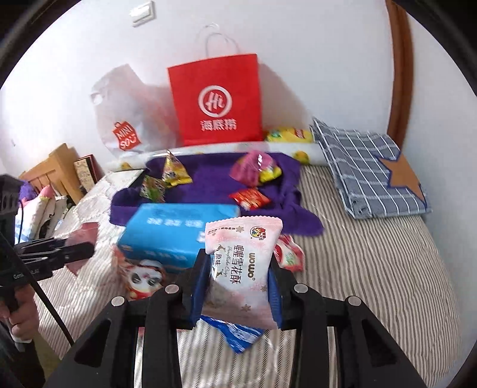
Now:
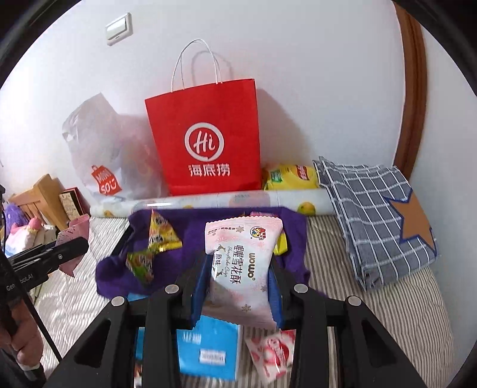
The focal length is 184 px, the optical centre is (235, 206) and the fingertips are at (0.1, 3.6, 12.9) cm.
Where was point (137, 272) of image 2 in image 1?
[152, 193]
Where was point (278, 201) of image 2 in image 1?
[276, 149]
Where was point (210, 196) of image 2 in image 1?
[218, 145]
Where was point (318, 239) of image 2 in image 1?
[310, 180]
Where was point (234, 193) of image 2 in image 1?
[238, 143]
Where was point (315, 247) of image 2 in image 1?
[307, 185]
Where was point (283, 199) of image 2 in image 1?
[281, 148]
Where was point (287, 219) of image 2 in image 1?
[283, 162]
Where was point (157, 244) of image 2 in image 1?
[170, 179]
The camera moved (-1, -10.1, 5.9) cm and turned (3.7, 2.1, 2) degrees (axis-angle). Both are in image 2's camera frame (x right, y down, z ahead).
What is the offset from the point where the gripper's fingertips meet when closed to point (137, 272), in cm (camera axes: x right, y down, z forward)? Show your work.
Match in image 1: (152, 193)
Lens distortion: too large to triangulate
Depth by eye ~ 24.6 cm
Right of the camera ~ -15.3 cm
Down from the camera ~ 10.3 cm
Offset = (right, down, depth) - fingertips = (-15.3, 10.3, 24.6) - (0.1, 3.6, 12.9) = (-15.4, 6.7, 11.7) cm
Would closing now pinch that exact spot? no
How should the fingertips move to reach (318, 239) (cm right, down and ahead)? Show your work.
Match in image 1: (310, 180)
Lens distortion: too large to triangulate
Depth by eye ~ 32.6 cm
Right of the camera ~ 16.0 cm
Down from the camera ~ 6.3 cm
Offset = (right, down, depth) - fingertips = (16.0, 6.3, 32.6) - (0.1, 3.6, 12.9) = (15.9, 2.7, 19.7) cm
Would closing now pinch that exact spot? no
